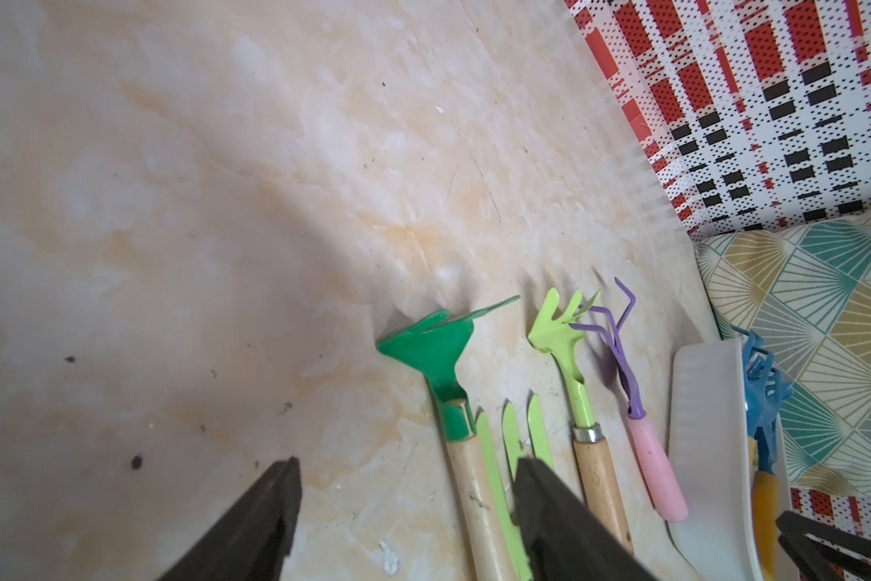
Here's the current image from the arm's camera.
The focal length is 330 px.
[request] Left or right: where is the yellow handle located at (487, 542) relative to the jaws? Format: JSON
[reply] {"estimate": "right"}
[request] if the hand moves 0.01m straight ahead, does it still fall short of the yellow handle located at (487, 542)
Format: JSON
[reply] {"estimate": true}
